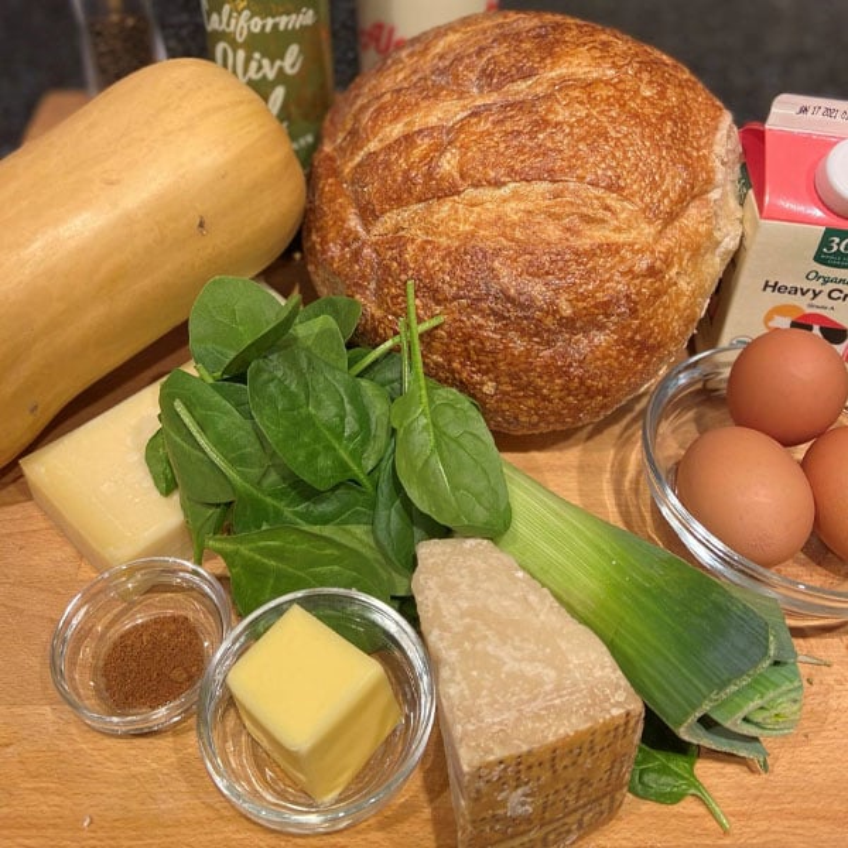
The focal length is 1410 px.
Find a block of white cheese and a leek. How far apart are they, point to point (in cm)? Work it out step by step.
Block of white cheese: pixel (520, 700), depth ≈ 43.3 cm
Leek: pixel (663, 623), depth ≈ 46.8 cm
Offset in the image plane ≈ 5.3 cm
Depth offset = 46.8 - 43.3 = 3.5 cm
Total distance = √(offset in the image plane² + depth offset²) = √(5.3² + 3.5²) = 6.4 cm
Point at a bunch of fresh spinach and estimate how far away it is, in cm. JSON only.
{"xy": [318, 447], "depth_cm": 48.8}
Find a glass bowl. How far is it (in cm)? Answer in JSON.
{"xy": [265, 772], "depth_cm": 47.4}
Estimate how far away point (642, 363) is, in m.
0.529
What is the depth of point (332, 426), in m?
0.491
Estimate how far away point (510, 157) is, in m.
0.513
